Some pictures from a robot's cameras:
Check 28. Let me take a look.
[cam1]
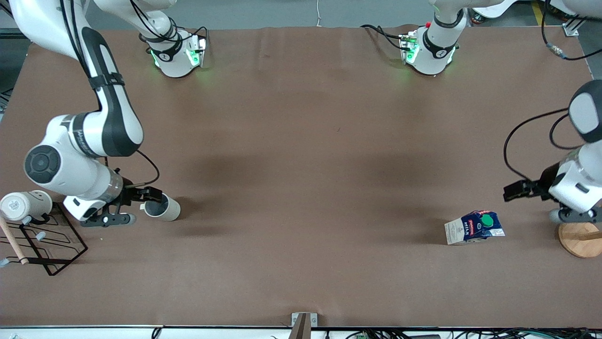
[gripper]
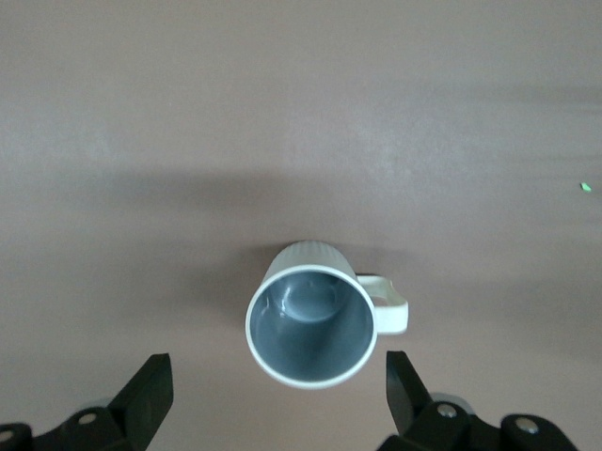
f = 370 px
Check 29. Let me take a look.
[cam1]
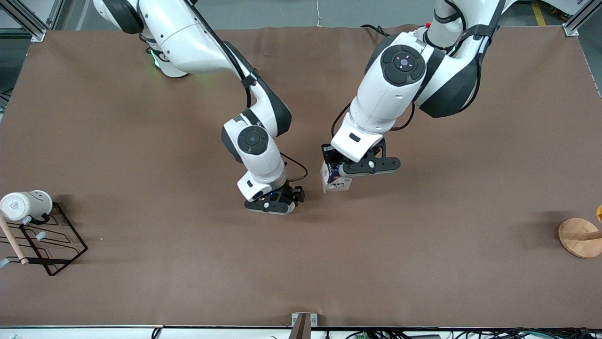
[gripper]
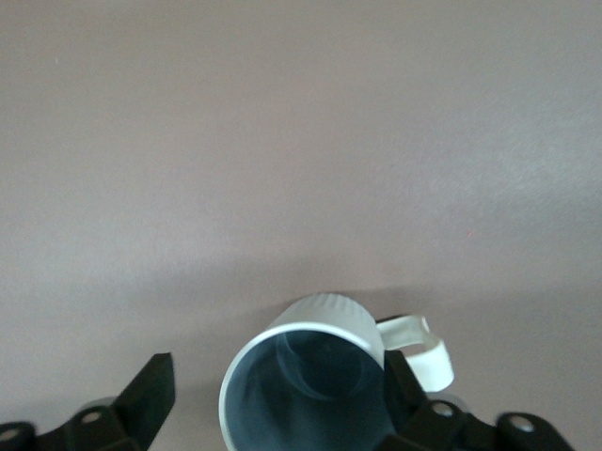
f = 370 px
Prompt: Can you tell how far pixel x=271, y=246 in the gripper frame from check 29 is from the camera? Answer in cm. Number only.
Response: 25.8

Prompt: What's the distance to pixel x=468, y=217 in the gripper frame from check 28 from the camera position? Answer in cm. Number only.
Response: 30.7

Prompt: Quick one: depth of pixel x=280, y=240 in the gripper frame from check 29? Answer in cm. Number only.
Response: 25.7

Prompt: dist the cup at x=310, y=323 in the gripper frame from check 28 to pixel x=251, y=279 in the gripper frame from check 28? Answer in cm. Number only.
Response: 6.4

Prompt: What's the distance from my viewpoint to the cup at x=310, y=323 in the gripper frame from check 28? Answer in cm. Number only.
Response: 32.0

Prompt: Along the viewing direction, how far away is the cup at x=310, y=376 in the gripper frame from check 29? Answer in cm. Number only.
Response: 23.3

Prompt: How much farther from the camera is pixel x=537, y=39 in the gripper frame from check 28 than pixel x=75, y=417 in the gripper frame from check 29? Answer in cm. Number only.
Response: 18.0

